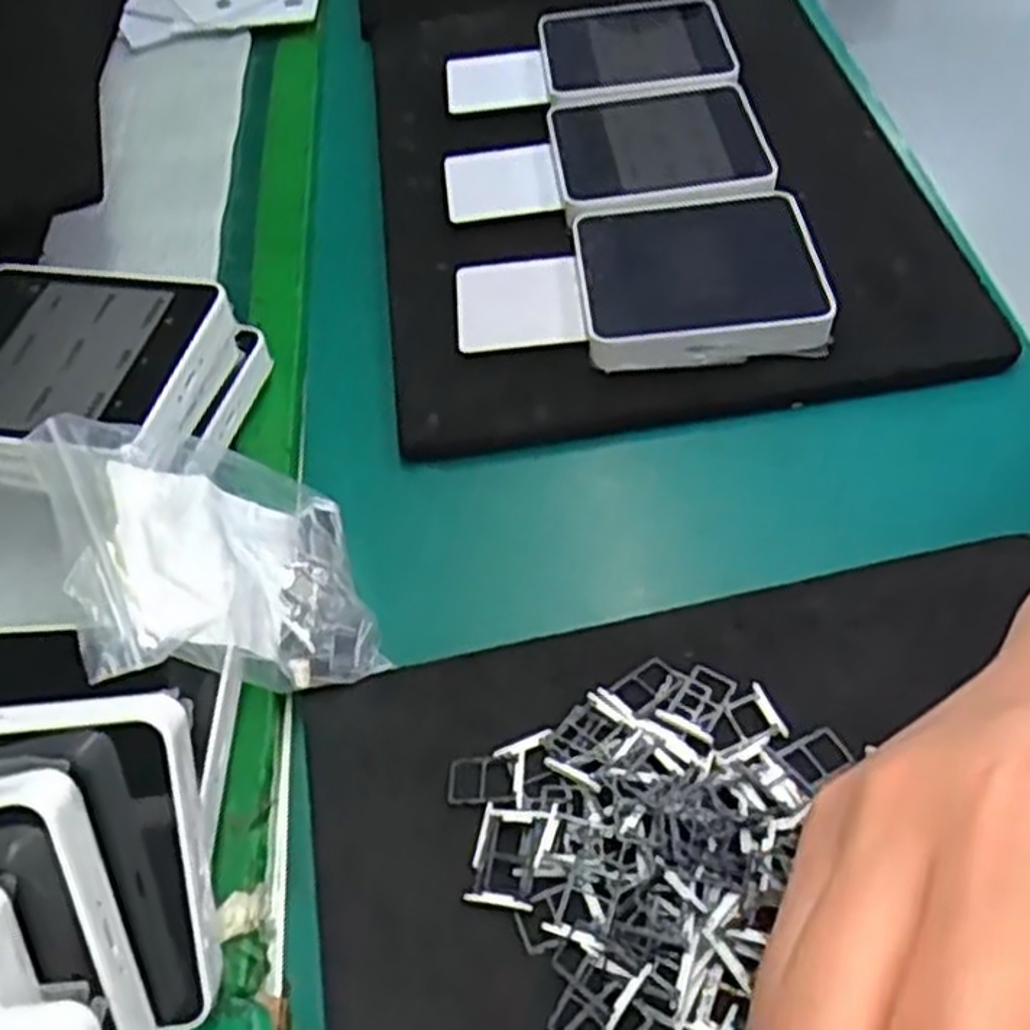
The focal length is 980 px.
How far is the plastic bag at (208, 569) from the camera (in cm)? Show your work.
Edges: (33, 433), (388, 666)
Physical size ~ 13.4 cm
Size in the image = sqrt((388 - 33)**2 + (666 - 433)**2) = 425 px
Depth = focal length * physical size / size in the image = 980 * 13.4 / 425 = 30.9 cm
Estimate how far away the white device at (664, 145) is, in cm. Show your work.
Edges: (555, 168), (764, 135)
Physical size ~ 10.1 cm
Size in the image = sqrt((764 - 555)**2 + (168 - 135)**2) = 212 px
Depth = focal length * physical size / size in the image = 980 * 10.1 / 212 = 46.7 cm
